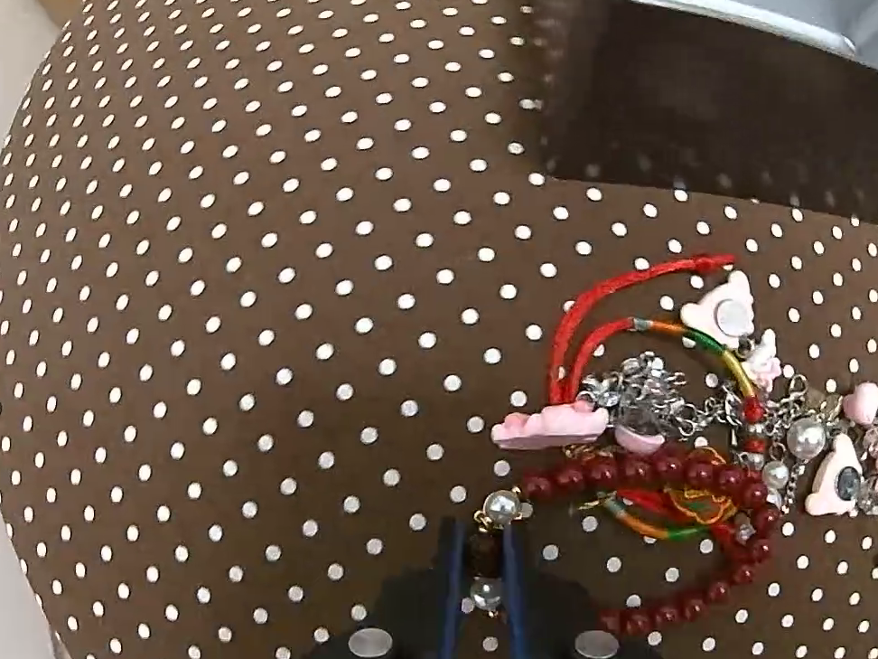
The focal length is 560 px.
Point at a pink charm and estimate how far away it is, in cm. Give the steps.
Position in the image: (557, 425)
Edges: (492, 434), (608, 418)
Size in pixels = sqrt((608 - 492)^2 + (434 - 418)^2) = 117 px
Real size: about 2.6 cm
Depth = focal length * real size / size in pixels = 560 * 2.6 / 117 = 12.4 cm
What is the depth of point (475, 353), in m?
0.127
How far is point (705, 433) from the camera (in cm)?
12.7
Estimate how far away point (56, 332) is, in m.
0.123
